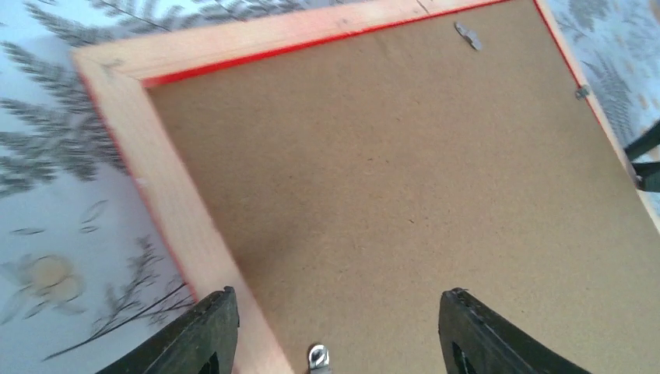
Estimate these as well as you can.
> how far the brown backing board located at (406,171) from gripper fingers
9.2 cm
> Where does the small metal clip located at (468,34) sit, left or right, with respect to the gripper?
right
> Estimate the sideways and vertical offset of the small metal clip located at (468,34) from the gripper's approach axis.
right 8.5 cm, up 6.9 cm
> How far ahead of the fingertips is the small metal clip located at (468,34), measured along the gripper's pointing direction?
16.8 cm
